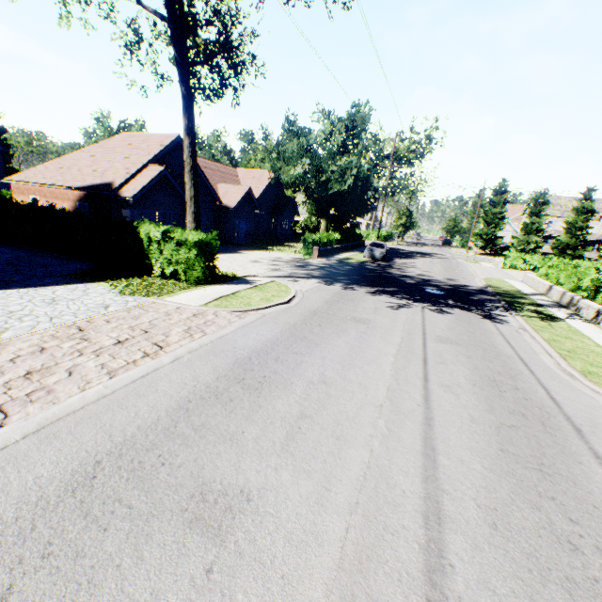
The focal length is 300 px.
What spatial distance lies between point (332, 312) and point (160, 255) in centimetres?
777

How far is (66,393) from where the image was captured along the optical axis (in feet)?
16.6

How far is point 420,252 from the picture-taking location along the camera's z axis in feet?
142

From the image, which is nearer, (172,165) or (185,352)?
(185,352)

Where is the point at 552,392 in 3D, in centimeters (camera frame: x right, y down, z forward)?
(588, 214, 704)

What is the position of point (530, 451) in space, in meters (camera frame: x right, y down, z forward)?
(3.80, 2.49, 5.00)

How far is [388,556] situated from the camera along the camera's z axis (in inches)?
125

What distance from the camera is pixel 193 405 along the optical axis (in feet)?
16.9

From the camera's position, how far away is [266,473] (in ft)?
13.2

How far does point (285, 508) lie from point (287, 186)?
135 ft

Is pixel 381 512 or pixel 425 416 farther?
pixel 425 416

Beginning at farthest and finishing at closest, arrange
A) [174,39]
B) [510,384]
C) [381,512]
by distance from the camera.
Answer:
[174,39]
[510,384]
[381,512]

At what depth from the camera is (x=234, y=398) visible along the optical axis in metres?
5.50

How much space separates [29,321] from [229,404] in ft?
20.7

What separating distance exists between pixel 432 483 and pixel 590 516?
6.50 feet

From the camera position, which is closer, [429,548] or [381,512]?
[429,548]

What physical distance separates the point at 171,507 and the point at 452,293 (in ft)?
56.4

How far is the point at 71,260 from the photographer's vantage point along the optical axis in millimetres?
14742

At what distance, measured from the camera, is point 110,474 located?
12.3 ft

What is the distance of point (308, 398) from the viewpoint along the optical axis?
575 cm

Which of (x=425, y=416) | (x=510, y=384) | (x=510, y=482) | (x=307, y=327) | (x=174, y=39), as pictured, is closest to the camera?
(x=510, y=482)

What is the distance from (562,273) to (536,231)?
36.8 m

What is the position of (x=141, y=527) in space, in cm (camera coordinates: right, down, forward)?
(-169, 239, 319)
